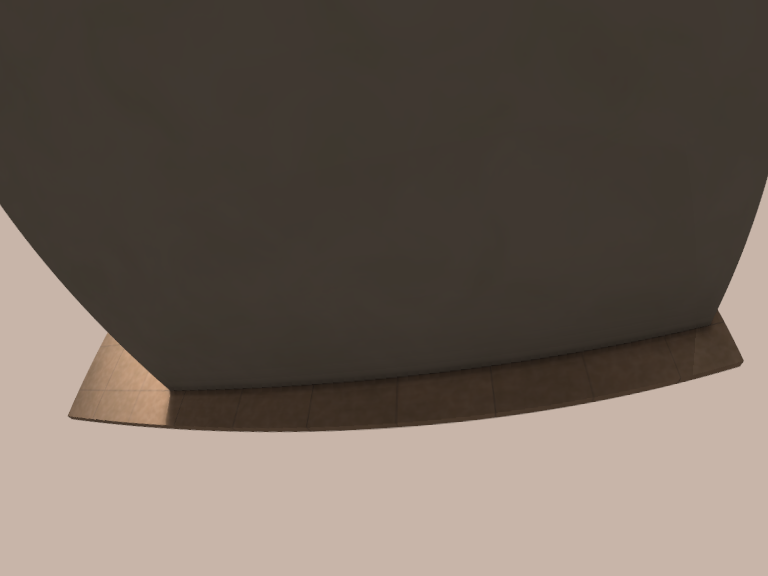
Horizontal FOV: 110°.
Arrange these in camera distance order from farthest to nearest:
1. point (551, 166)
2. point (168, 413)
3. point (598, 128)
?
point (168, 413), point (551, 166), point (598, 128)

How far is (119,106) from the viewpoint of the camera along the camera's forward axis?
0.956 metres

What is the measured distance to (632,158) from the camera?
101.0 cm

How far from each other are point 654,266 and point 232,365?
2010mm

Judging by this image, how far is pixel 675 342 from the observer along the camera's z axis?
1.561 meters

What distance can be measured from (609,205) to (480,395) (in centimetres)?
99.8

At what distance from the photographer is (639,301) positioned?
4.759ft

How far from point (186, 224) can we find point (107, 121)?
47.0 centimetres

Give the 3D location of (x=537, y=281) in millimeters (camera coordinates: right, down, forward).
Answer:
(570, -24, 1405)

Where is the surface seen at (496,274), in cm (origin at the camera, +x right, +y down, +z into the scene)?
(40.4, -4.8, 139.2)

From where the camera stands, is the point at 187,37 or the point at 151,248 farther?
the point at 151,248

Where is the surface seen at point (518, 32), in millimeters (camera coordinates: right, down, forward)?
(331, -629, 803)

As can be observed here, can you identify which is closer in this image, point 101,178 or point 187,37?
point 187,37

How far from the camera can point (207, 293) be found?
1.550 metres

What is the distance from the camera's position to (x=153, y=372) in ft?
6.888

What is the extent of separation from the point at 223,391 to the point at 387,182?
5.384 ft

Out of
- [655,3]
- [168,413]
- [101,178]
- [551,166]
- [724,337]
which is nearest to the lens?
[655,3]

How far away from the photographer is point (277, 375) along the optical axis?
1.976 m

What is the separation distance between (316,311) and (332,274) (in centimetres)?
22.7

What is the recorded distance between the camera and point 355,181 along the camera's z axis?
115.4 centimetres

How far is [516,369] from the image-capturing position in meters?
1.756

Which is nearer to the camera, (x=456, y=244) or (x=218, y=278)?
(x=456, y=244)

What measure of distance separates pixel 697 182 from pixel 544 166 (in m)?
0.593
